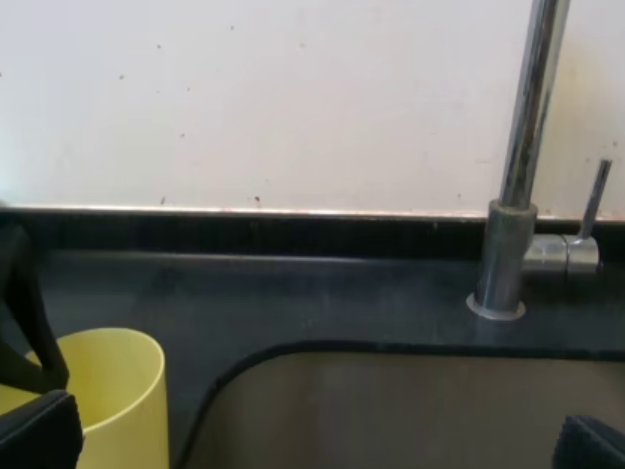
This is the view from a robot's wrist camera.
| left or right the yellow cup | left |
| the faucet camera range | 42.6 cm |
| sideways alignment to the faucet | 17.1 cm right |
